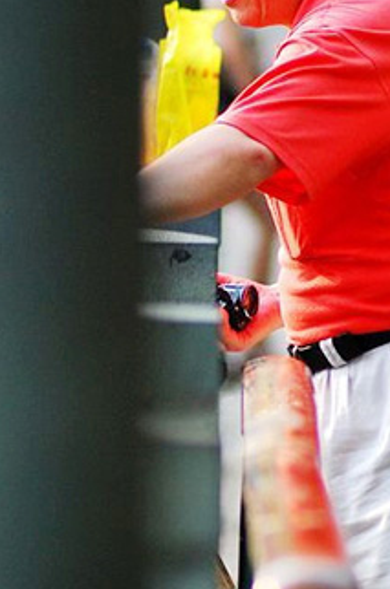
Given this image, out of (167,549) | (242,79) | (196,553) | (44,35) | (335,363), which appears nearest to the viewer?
(44,35)

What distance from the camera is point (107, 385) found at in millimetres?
4161

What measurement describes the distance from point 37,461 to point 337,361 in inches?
174

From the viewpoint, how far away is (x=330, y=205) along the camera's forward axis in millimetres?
8349

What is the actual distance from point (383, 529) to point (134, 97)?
431 centimetres

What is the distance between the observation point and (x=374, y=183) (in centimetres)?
836

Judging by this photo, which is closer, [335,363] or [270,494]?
[270,494]

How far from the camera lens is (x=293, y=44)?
808 centimetres

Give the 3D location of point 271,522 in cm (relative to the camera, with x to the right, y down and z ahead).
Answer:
(7, 22, 519)

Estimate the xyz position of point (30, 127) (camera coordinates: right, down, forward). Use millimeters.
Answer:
(-124, -126, 4097)

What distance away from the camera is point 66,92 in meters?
4.11

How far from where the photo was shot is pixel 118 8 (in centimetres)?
413

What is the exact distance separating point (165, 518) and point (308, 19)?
3.50 m

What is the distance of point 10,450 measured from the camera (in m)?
4.14

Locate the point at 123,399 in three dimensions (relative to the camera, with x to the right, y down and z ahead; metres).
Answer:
(-0.05, 0.08, 4.18)

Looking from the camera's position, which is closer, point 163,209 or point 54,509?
point 54,509

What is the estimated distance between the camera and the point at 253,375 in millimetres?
7691

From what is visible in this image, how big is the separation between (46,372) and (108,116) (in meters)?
0.20

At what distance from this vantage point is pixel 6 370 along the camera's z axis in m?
4.12

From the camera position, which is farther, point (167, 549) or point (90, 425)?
point (167, 549)

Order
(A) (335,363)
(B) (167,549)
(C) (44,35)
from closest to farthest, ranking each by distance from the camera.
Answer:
(C) (44,35) < (B) (167,549) < (A) (335,363)

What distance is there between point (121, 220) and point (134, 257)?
0.04 m

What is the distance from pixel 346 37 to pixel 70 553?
3.95 meters
